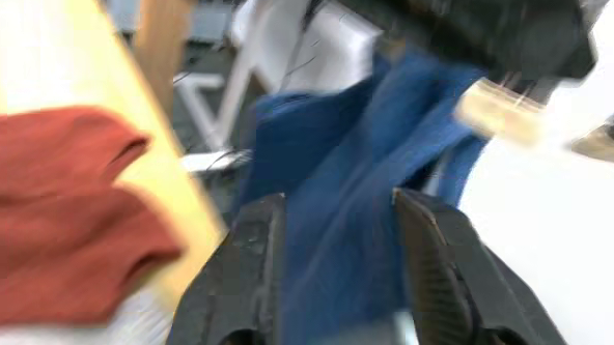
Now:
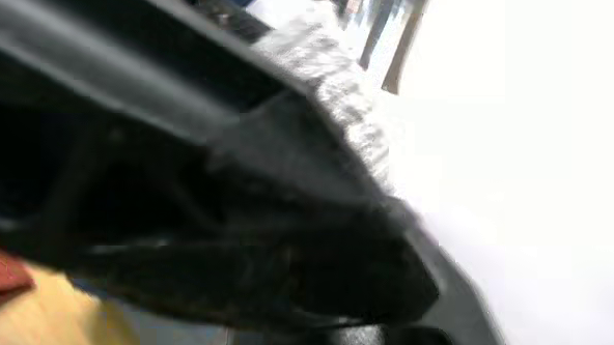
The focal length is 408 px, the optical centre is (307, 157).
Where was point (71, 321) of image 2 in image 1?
[175, 286]
